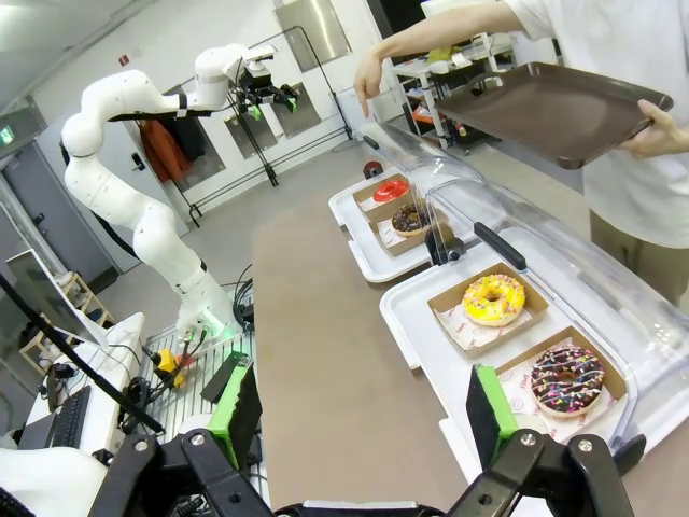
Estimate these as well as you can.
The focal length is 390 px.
Q1. I need to know which of point (129, 290) and point (370, 169) is farther from the camera.
A1. point (129, 290)

Q2. the depth at point (28, 224), in cm? Just the number.
A2. 307.8

Q3. Is point (322, 470) nearer the camera than point (643, 459) is? Yes or no?
A3. No.

